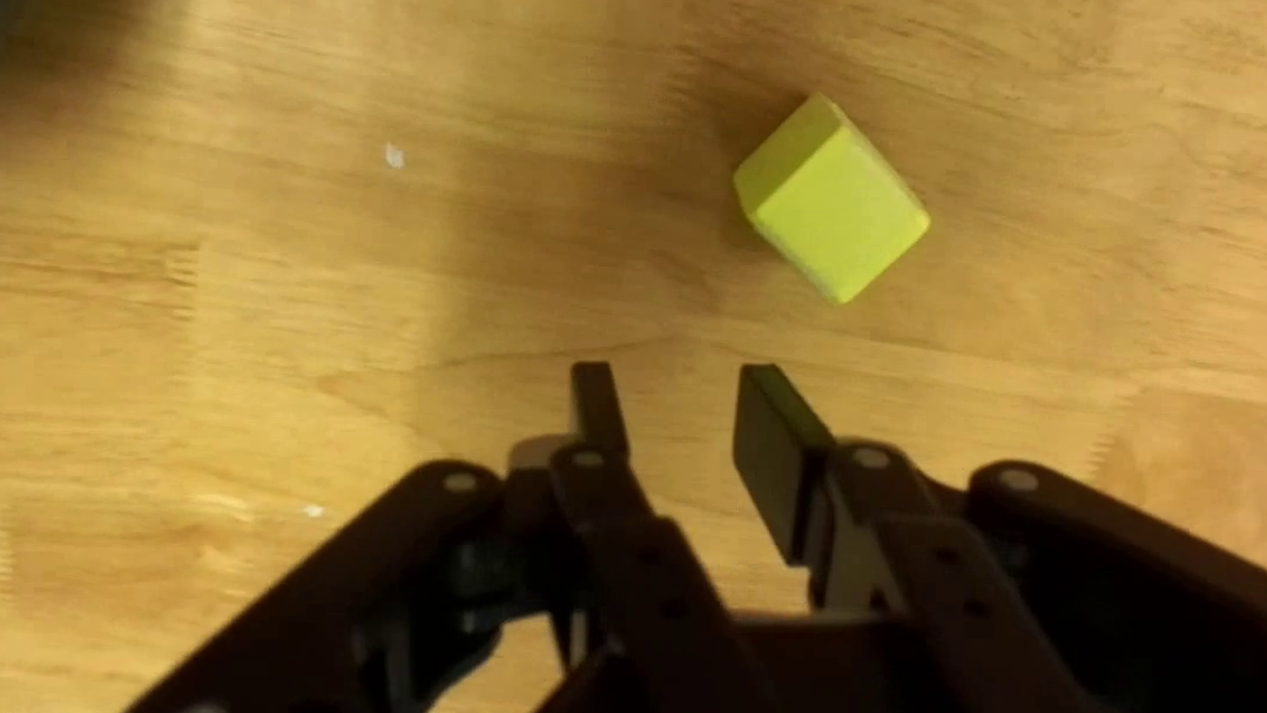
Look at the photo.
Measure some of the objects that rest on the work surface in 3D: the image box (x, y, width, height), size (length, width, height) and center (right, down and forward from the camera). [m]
- yellow cube block: [734, 94, 196, 209], [0.036, 0.030, 0.033], [0.043, -0.039, 0.213] m

